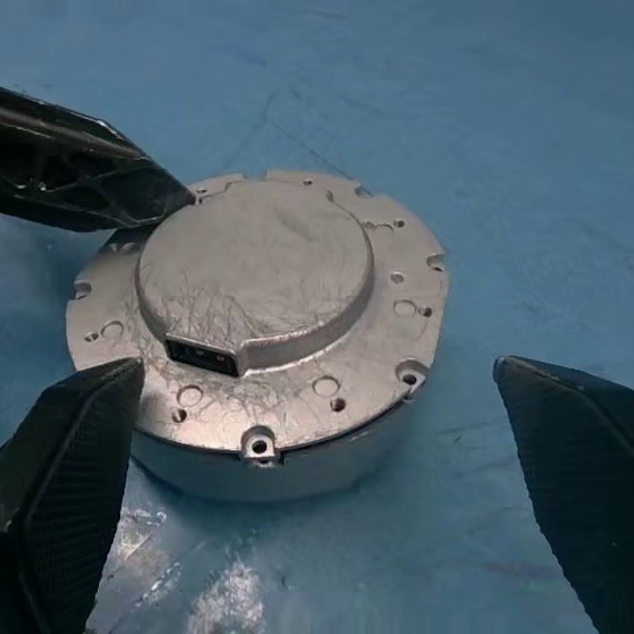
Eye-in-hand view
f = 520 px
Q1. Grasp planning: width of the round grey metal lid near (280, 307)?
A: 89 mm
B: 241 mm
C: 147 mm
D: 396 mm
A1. A

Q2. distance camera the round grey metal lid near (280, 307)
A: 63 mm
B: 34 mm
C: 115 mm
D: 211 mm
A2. C

